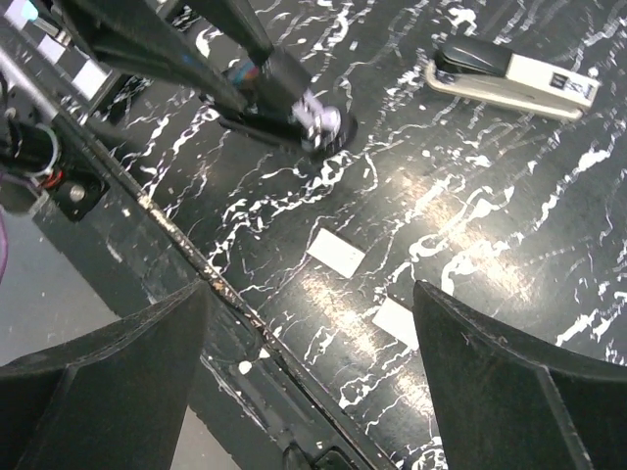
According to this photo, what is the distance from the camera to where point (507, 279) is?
1.259 feet

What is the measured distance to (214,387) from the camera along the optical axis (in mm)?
449

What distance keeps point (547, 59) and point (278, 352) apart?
16.34 inches

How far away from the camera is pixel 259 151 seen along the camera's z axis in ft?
1.441

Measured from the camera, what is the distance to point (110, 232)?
481 mm

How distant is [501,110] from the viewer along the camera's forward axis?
0.386 meters

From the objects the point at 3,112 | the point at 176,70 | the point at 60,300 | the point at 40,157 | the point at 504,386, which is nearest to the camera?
the point at 504,386

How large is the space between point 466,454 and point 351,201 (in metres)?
0.335

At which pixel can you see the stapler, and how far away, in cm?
[509,73], 33.9 cm

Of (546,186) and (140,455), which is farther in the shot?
(546,186)

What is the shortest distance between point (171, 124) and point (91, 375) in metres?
0.444

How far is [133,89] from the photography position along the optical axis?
0.474m

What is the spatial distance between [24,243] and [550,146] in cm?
64.1

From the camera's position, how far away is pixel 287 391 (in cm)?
43.3

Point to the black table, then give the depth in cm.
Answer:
(470, 196), 39.2 cm

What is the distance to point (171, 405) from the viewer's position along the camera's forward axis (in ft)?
0.359

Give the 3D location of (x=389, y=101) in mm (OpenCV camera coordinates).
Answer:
(81, -147, 410)

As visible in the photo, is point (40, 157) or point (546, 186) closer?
point (546, 186)

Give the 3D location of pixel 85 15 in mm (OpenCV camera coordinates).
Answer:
(-102, -100, 169)
